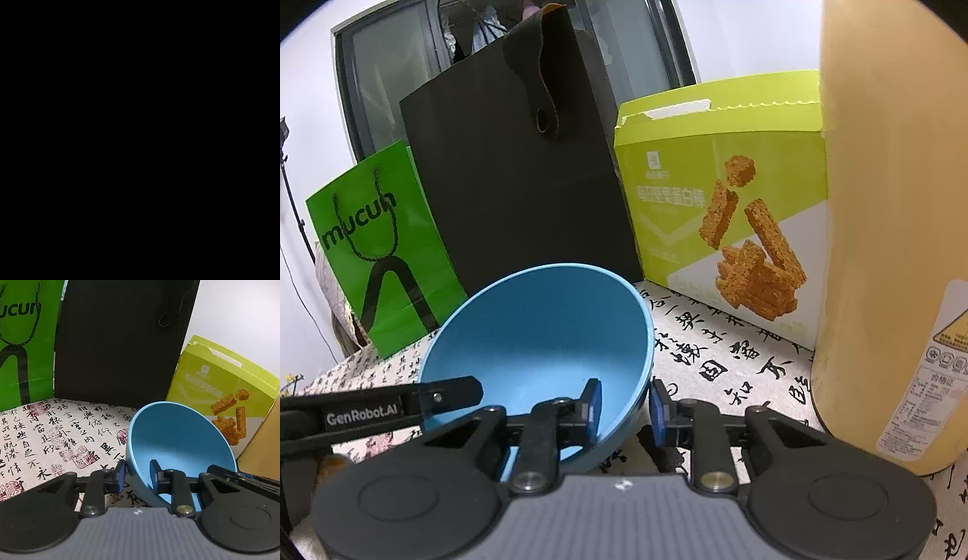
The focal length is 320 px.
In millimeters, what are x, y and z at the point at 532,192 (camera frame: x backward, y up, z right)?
(-333, 134, -105)

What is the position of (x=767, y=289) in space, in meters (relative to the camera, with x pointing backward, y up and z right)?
(-0.226, 0.017, 0.108)

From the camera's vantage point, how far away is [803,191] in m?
0.164

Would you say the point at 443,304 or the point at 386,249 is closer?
the point at 386,249

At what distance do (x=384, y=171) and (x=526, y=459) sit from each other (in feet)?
1.463

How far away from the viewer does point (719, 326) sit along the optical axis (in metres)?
0.272

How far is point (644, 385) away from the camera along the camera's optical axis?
0.425ft

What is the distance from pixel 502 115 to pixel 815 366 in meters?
0.376

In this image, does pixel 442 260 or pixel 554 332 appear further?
pixel 442 260

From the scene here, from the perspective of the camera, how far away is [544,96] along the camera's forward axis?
0.872 ft

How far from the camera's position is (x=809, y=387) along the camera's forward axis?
0.622ft

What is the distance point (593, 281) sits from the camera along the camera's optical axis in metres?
0.191

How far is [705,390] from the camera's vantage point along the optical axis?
0.709ft

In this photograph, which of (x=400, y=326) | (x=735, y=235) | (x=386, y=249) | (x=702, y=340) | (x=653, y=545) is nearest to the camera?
(x=653, y=545)

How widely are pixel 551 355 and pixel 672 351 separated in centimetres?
10.1

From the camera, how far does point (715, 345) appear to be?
25.3cm

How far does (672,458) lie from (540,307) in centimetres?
12.9

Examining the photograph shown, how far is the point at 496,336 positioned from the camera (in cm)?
20.7

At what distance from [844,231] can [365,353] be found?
25.79 inches

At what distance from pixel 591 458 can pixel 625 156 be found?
10.63 inches

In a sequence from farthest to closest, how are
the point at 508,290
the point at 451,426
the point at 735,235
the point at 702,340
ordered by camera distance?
the point at 702,340 → the point at 735,235 → the point at 508,290 → the point at 451,426

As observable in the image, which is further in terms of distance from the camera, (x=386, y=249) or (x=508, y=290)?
(x=386, y=249)

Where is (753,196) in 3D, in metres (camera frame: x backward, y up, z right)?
(-0.197, 0.078, 0.088)
